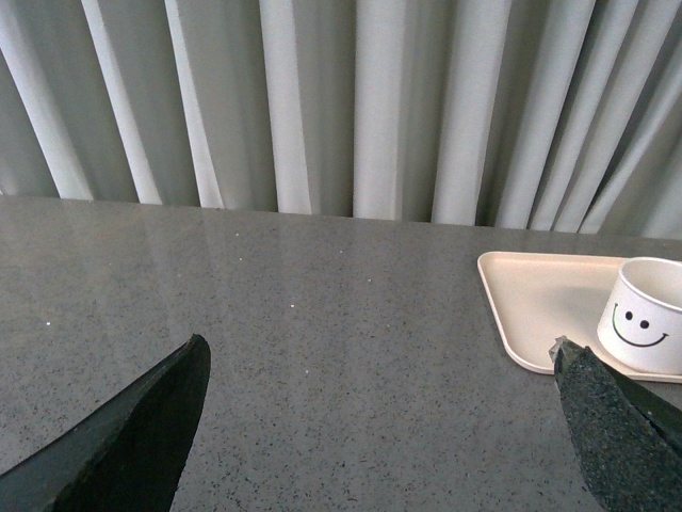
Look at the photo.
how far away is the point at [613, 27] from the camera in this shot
approximately 49.3 centimeters

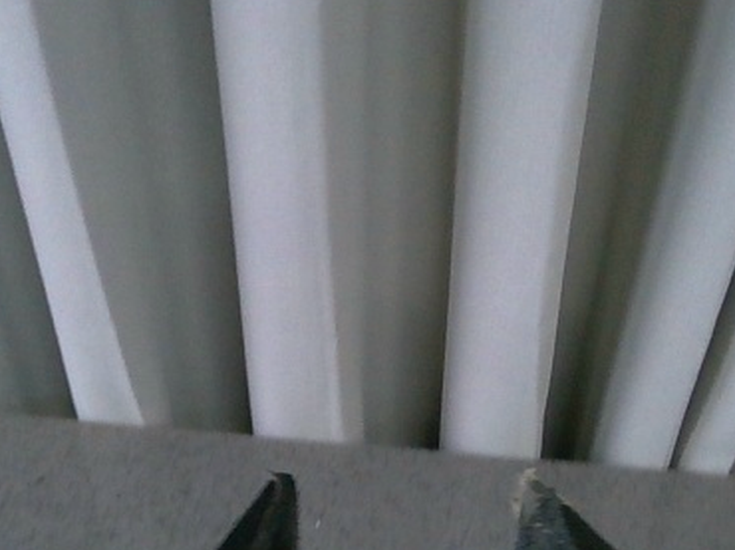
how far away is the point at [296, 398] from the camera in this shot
approximately 52.2 centimeters

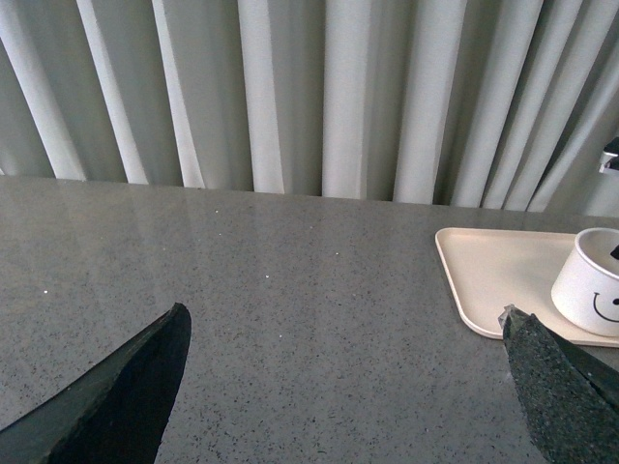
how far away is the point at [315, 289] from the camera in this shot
approximately 48.4 centimeters

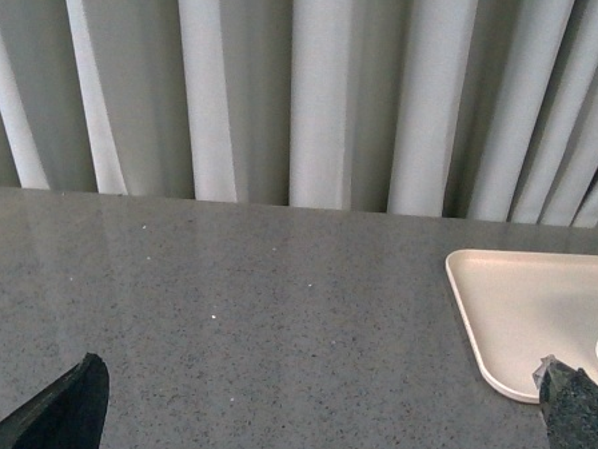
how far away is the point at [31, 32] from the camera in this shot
approximately 63.9 centimeters

